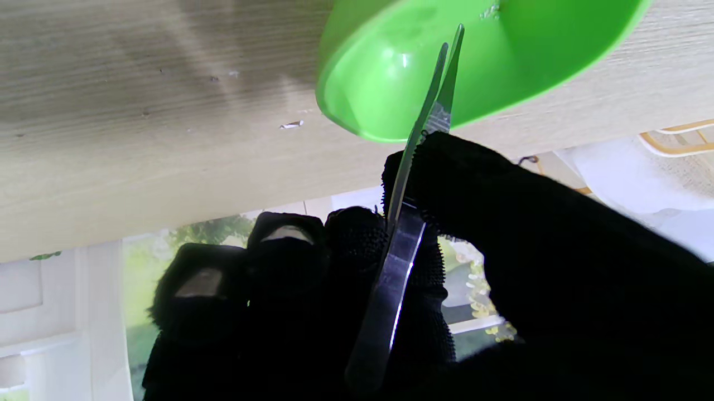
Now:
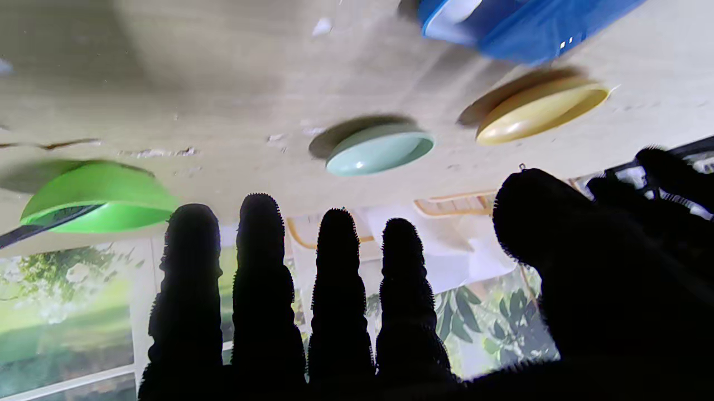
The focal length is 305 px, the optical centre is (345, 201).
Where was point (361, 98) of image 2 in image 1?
out of view
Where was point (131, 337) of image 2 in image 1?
hidden
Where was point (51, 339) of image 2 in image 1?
hidden
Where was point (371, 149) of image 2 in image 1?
out of view
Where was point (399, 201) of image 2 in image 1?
[627, 133]
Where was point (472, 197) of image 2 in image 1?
out of view
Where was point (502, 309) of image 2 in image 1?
out of view
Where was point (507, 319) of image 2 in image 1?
out of view
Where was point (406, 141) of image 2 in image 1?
out of view
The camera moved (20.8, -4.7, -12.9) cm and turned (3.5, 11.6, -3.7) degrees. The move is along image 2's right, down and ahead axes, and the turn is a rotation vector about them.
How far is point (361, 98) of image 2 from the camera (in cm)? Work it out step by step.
In image 1: out of view, so can't triangulate
Depth ≈ 20.7 cm
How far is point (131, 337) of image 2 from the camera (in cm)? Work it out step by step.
In image 1: hidden, so can't triangulate
Depth ≈ 51.7 cm
